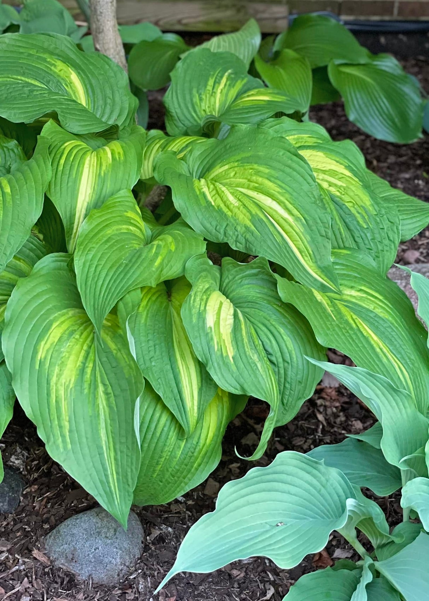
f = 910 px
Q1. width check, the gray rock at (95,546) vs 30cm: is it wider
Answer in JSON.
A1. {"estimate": false}

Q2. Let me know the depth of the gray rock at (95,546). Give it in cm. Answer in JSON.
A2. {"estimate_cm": 115.5}

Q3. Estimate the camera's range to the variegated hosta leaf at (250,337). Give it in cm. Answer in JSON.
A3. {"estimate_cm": 113.6}

